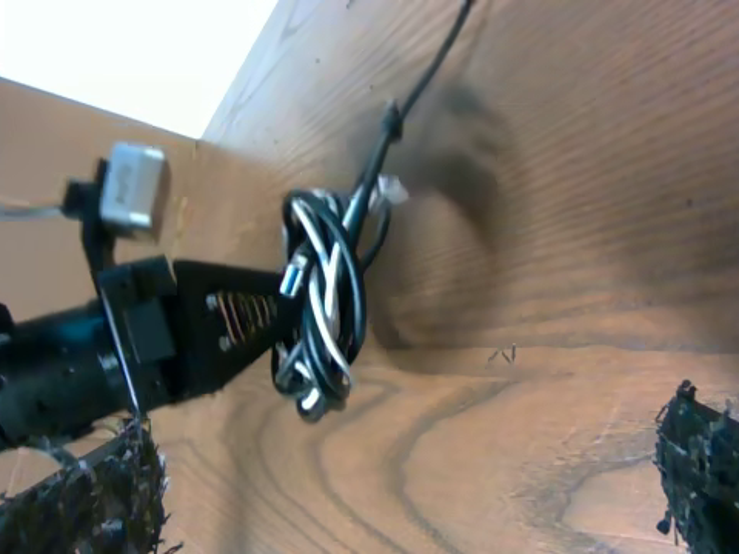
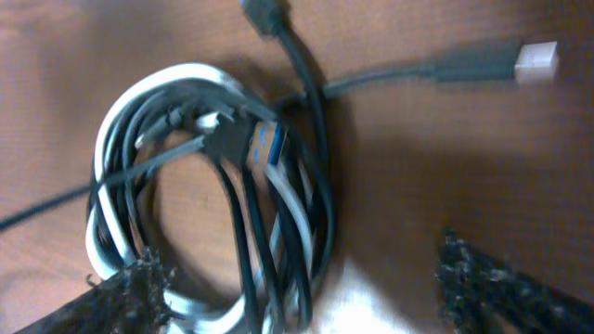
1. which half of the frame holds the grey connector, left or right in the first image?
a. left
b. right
a
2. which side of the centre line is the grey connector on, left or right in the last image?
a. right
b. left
a
